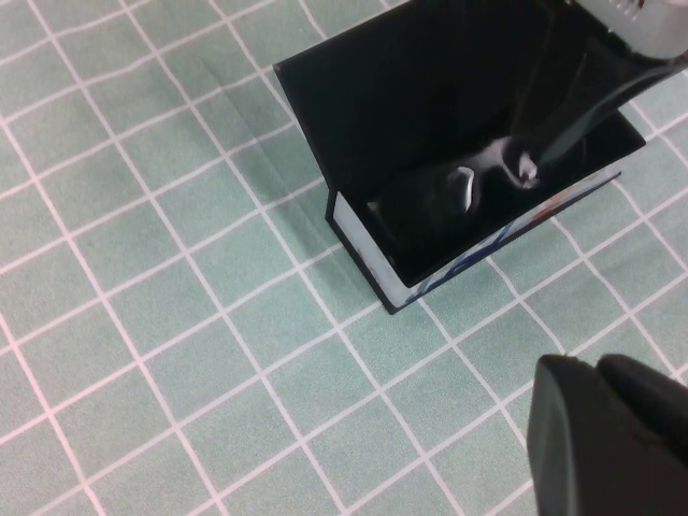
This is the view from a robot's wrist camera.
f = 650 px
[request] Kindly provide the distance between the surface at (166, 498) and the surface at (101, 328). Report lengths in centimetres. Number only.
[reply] 9.0
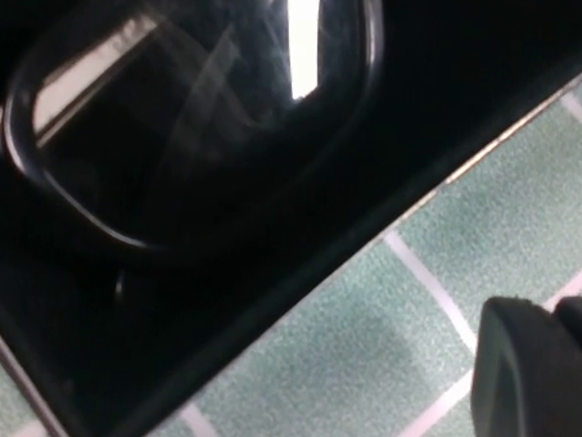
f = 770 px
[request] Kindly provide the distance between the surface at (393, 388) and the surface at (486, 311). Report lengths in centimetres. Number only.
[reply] 2.9
